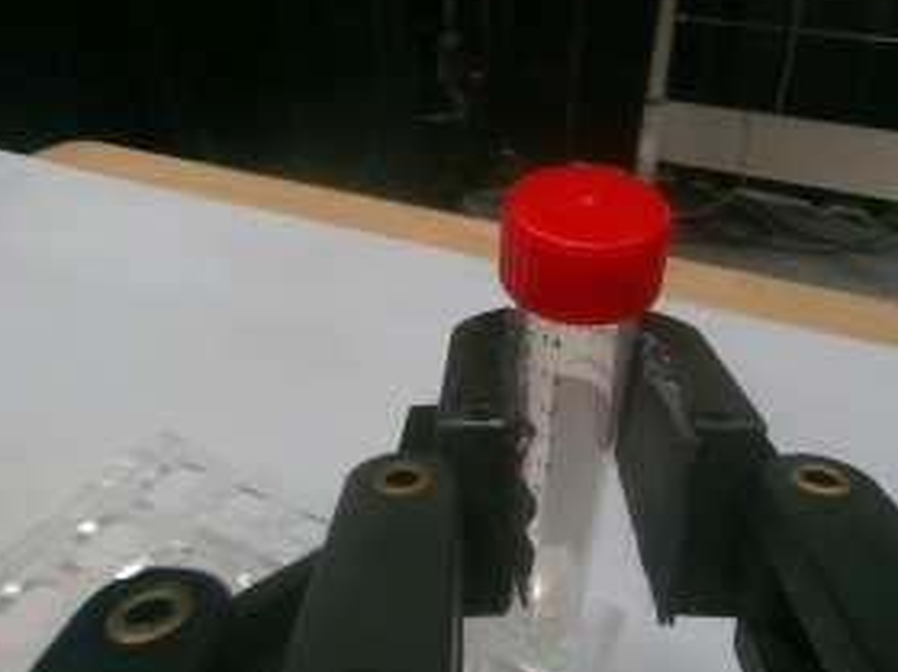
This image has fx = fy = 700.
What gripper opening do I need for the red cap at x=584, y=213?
0.6 inches.

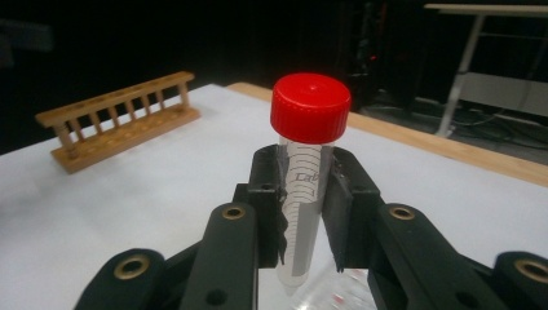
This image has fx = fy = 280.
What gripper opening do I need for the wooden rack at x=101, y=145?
3.5 inches.

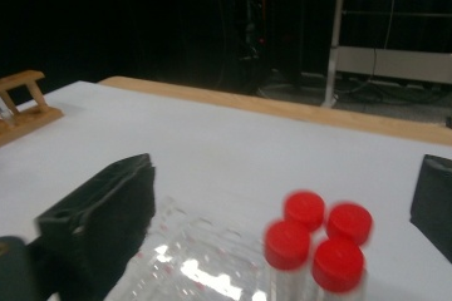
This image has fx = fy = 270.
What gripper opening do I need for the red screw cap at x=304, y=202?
0.8 inches.

